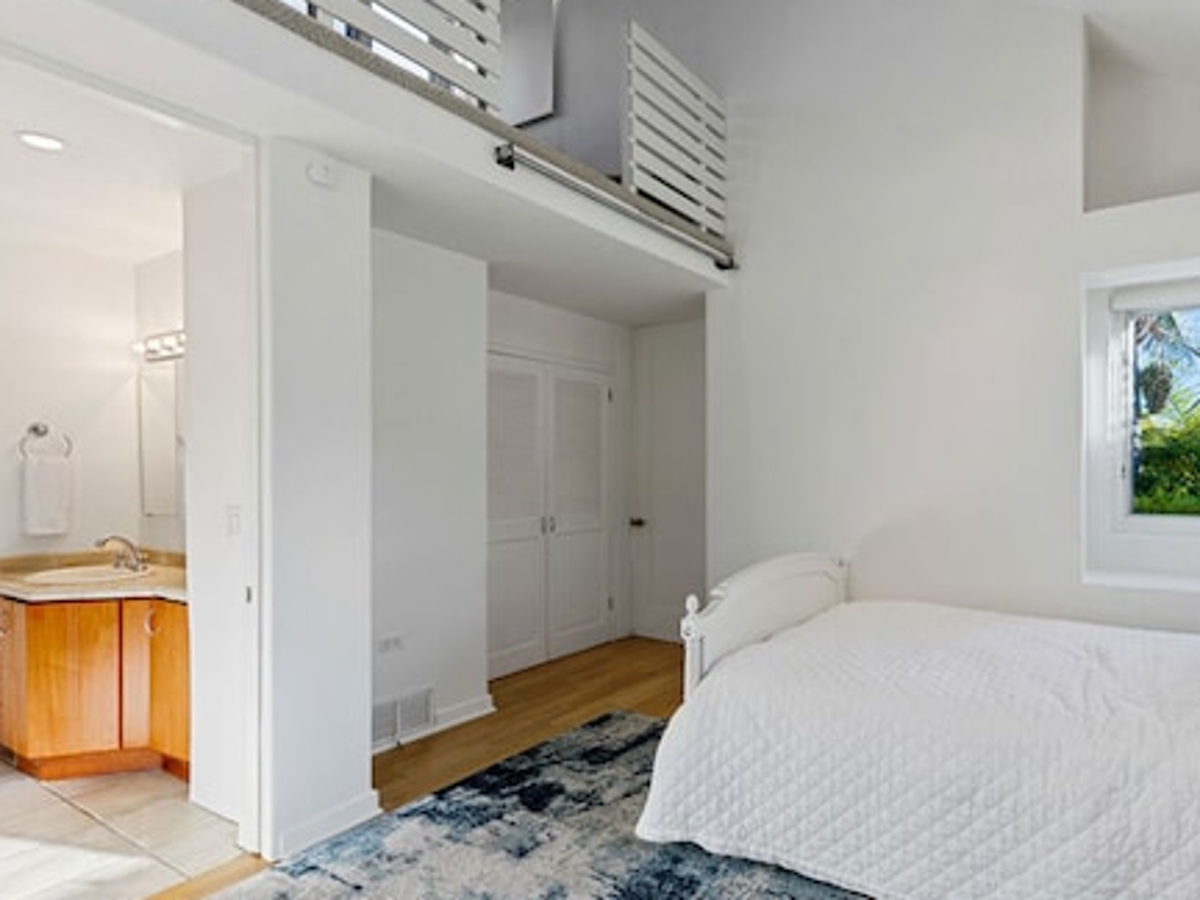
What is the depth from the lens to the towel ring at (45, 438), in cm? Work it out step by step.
Opposite edges: (18, 442), (72, 442)
Actual size parallel to the image plane ≈ 23.7 cm
Size in the image = 72 - 18 = 54 px
Focal length ≈ 760 px
Depth = focal length × actual size / size in the image = 760 × 23.7 / 54 = 333.6 cm
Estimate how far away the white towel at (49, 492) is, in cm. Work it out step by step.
Opposite edges: (46, 457), (46, 537)
Actual size parallel to the image plane ≈ 34.6 cm
Size in the image = 537 - 457 = 80 px
Depth = focal length × actual size / size in the image = 760 × 34.6 / 80 = 328.7 cm
